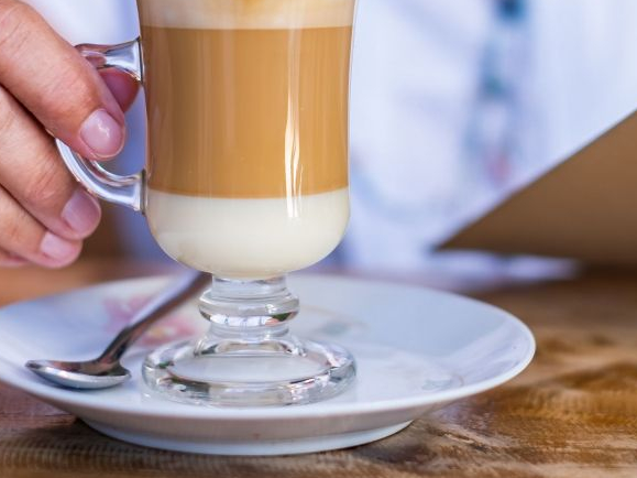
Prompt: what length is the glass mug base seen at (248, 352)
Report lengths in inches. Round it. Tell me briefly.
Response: 3 inches, roughly.

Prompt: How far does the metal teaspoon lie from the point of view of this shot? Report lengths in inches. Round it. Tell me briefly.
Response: 22 inches, roughly.

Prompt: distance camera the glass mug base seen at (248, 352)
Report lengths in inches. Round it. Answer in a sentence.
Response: It's 21 inches away.

